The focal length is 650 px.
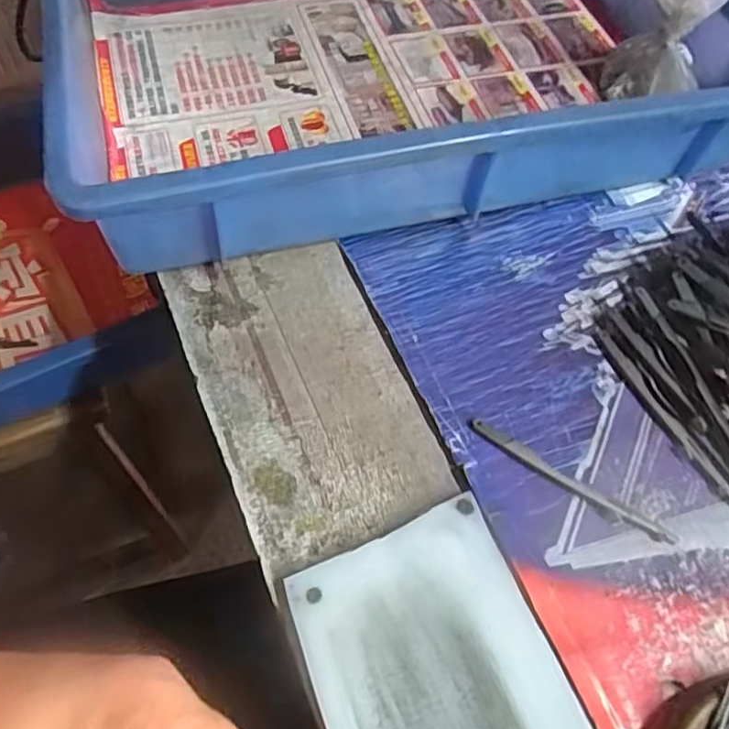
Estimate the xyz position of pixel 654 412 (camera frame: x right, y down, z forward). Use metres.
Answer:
(0.148, 0.024, 0.336)

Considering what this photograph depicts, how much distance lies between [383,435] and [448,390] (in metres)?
0.041

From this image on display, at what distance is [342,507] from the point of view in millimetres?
303

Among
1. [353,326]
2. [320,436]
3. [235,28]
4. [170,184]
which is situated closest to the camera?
[170,184]

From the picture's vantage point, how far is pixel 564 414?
0.333m

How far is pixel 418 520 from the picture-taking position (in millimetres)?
295

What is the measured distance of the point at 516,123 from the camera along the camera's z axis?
322 millimetres

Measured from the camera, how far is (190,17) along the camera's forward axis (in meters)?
0.470

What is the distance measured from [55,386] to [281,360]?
0.221 meters

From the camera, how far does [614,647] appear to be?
0.278 m

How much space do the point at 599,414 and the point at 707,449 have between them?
2.02 inches

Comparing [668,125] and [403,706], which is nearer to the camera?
[403,706]

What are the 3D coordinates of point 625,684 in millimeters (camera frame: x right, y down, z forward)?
(104, 127, 270)

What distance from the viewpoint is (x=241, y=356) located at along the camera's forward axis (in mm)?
337

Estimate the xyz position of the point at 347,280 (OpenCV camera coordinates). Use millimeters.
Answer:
(-10, -48, 367)

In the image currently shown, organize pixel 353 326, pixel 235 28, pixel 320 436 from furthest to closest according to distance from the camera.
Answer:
1. pixel 235 28
2. pixel 353 326
3. pixel 320 436

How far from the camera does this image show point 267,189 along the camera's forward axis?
0.312 m

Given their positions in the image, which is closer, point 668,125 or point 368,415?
point 368,415

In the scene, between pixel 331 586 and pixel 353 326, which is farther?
pixel 353 326

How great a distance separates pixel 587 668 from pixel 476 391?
129 mm

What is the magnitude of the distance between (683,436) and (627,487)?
42 mm

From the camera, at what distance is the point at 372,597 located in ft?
0.903

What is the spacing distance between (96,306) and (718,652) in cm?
49.7
